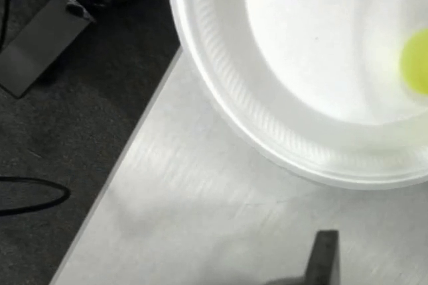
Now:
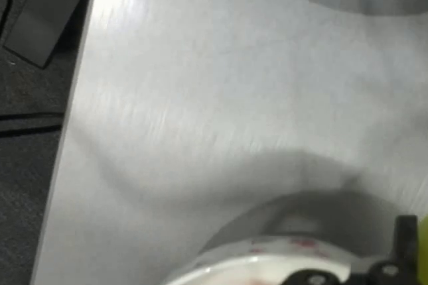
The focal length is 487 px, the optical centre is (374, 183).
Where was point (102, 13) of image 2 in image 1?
[132, 168]
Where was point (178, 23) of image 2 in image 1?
[191, 182]
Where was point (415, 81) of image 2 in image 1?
[373, 243]
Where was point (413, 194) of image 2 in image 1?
out of view
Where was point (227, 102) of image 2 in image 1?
[218, 242]
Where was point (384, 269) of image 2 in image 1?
on the gripper
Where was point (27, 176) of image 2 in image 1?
out of view
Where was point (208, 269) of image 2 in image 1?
out of view
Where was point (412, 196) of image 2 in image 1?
out of view
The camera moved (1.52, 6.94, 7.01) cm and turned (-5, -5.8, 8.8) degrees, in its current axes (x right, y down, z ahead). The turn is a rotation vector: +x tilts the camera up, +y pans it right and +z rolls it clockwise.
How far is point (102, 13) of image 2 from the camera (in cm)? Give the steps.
Match in image 1: (132, 168)
Lens distortion: small
With the camera's turn undone = (132, 168) rotated by (5, 5.8, -8.8) degrees = (187, 159)
Parallax in y = 159 - 13 = 146 px
Pixels from centre = 159 - 183 = -24 px
Depth = (focal length · move down - pixels from centre · move ahead) / parallax = (487 · 6.94 - (-24) · 7.01) / 146 = (3379.78 - (-168.24)) / 146 = 3548.02 / 146 = 24.3 cm
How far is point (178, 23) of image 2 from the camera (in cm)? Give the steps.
Match in image 1: (191, 182)
Lens distortion: small
With the camera's turn undone = (191, 182) rotated by (5, 5.8, -8.8) degrees = (244, 164)
Parallax in y = 164 - 23 = 141 px
Pixels from centre = 164 - 183 = -19 px
Depth = (focal length · move down - pixels from centre · move ahead) / parallax = (487 · 6.94 - (-19) · 7.01) / 141 = (3379.78 - (-133.19)) / 141 = 3512.97 / 141 = 24.9 cm
